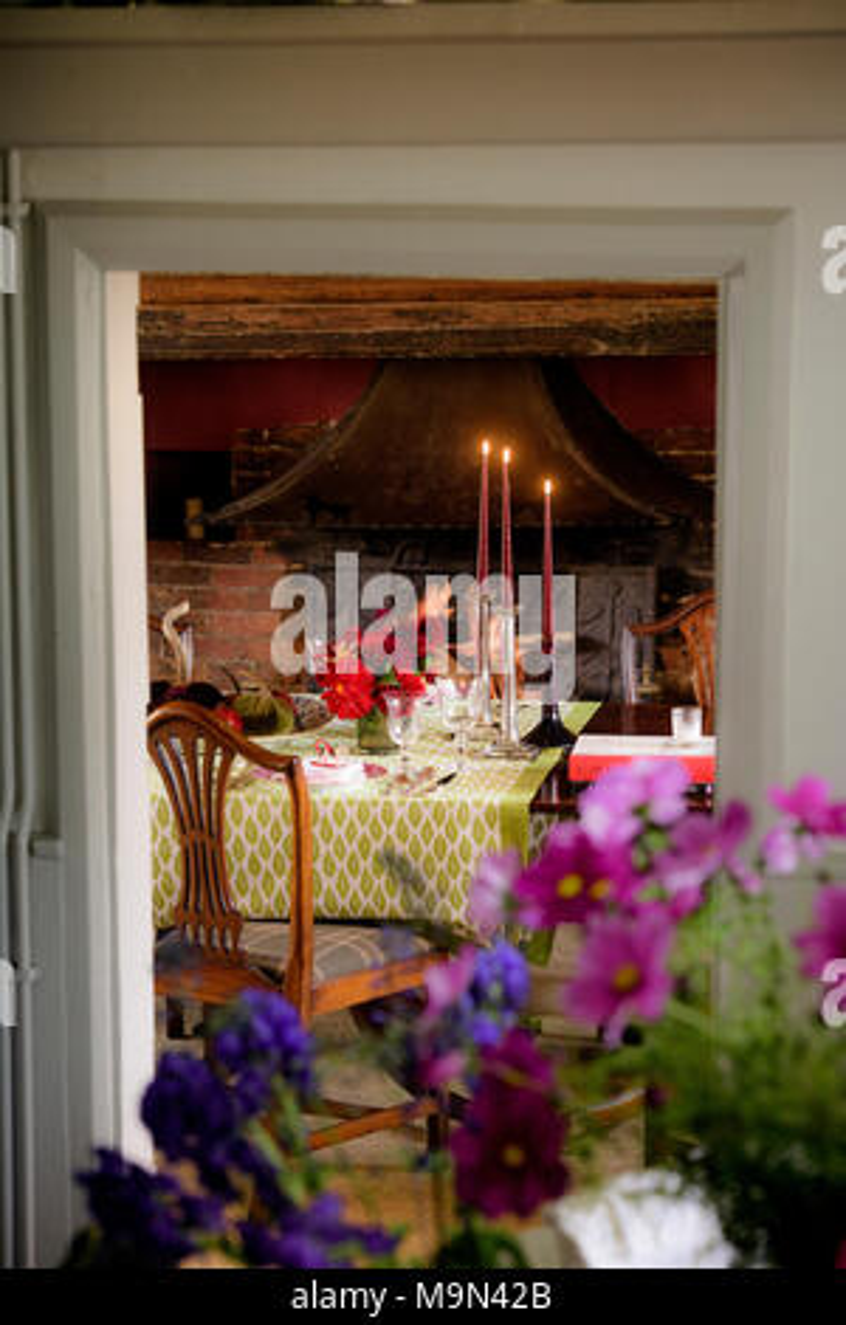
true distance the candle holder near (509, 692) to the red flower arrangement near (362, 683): 1.0 feet
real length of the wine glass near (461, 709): 0.7 feet
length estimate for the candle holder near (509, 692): 1.0 feet
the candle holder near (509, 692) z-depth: 13.3 feet
